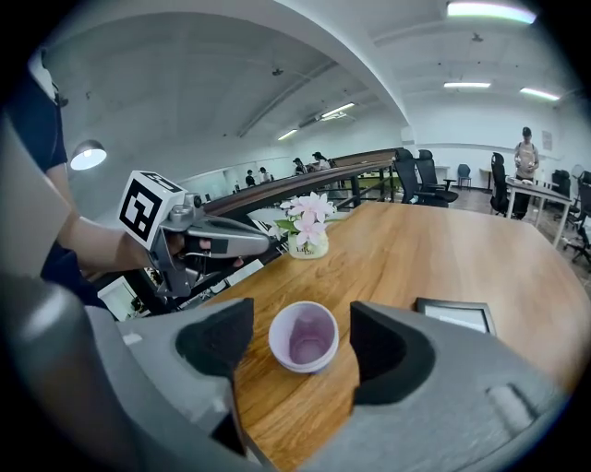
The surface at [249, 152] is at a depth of 5457 millimetres.
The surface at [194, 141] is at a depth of 3844 millimetres.
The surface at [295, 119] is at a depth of 4677 millimetres.
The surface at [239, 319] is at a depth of 68 millimetres.
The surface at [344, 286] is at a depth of 291 millimetres.
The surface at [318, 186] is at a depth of 706 millimetres.
